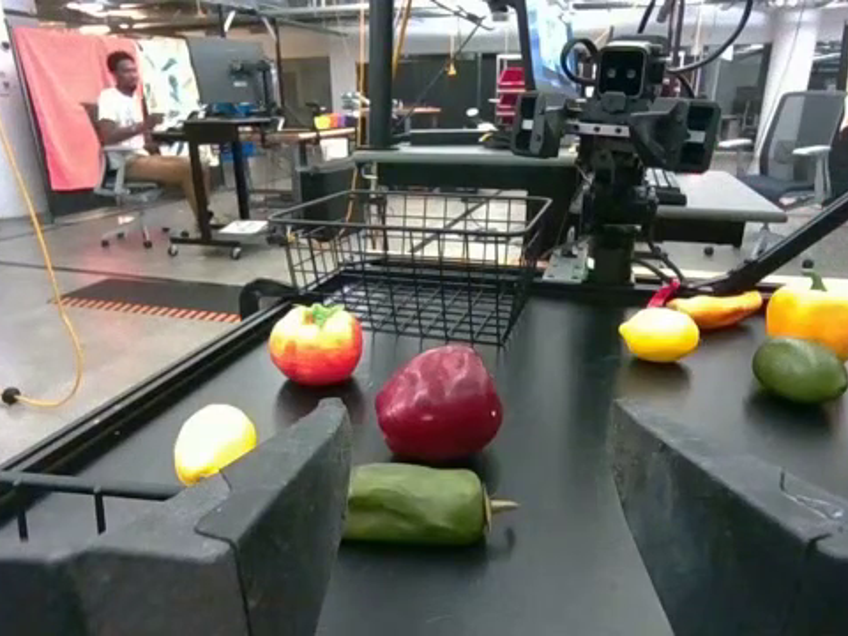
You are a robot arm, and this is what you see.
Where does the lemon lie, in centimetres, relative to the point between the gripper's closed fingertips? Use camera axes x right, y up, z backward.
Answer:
[-14.5, -5.5, -24.5]
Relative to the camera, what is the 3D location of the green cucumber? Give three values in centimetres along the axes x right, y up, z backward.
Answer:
[-0.7, -10.0, -31.5]
